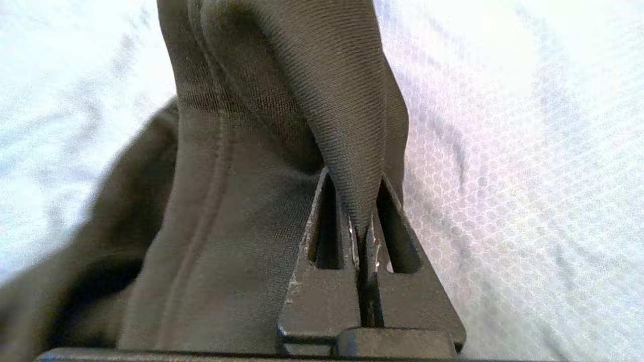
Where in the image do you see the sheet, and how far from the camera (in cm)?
(529, 176), 22.6 cm

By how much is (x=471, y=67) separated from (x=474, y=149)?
0.070m

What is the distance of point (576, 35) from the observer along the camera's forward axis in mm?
260

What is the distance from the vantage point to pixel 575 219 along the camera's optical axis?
21.6cm

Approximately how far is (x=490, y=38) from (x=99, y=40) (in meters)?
0.324

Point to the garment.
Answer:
[322, 91]

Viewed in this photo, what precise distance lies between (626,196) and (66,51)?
17.25 inches

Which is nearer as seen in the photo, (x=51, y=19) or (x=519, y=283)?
(x=519, y=283)

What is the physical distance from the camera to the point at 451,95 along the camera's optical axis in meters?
0.247

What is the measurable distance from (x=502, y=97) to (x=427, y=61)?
0.064 m

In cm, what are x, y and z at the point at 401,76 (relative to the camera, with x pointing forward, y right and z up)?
(25.3, 6.1, 8.3)

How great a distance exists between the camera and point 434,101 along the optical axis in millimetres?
246

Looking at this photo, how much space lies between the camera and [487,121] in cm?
24.0

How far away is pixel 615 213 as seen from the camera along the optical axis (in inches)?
8.49

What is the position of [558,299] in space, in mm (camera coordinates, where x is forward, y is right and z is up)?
(200, 147, -73)

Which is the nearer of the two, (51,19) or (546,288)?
(546,288)

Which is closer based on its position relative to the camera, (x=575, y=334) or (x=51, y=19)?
(x=575, y=334)

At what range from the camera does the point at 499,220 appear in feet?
0.711

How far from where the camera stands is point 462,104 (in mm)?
245
